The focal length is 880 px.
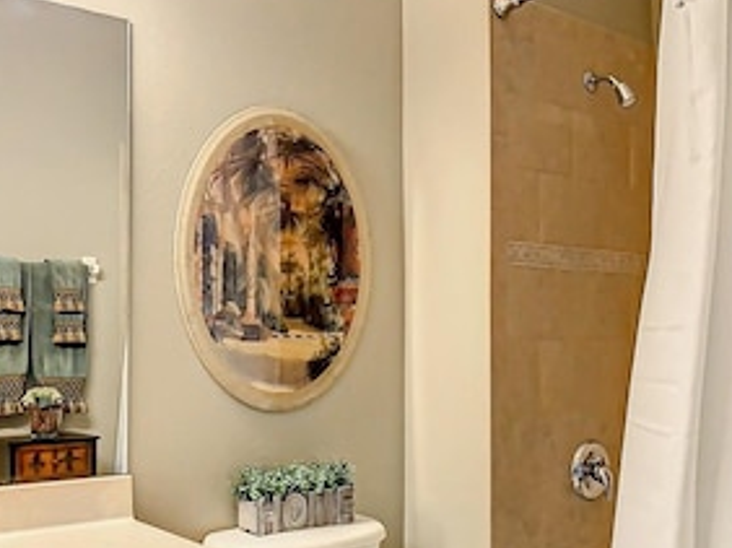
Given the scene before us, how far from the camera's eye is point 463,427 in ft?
7.82

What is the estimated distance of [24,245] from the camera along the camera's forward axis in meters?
1.84

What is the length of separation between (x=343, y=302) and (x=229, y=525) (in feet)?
2.23

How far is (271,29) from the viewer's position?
2.33 metres

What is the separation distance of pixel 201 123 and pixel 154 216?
27 centimetres

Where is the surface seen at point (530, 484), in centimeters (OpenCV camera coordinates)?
(44, 58, 240)

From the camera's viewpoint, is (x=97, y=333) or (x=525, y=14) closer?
(x=97, y=333)

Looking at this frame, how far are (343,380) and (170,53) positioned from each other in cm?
95

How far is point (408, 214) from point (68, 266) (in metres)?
1.05

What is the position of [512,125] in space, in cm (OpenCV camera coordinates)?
(38, -38, 246)

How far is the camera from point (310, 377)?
2.32m

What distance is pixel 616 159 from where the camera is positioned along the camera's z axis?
2785 mm

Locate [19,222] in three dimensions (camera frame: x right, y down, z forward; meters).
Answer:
(-0.74, -0.11, 1.84)

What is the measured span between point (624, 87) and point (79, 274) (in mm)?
1606

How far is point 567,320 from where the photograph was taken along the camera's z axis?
2.57 m

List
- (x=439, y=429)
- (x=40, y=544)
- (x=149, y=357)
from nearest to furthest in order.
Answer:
(x=40, y=544)
(x=149, y=357)
(x=439, y=429)

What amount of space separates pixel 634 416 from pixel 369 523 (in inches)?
26.5

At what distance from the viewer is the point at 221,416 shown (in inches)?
84.4

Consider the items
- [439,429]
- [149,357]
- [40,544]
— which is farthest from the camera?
[439,429]

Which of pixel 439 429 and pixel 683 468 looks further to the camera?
pixel 439 429

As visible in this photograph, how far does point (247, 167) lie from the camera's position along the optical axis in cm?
224

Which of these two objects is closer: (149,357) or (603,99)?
(149,357)

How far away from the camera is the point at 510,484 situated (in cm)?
235
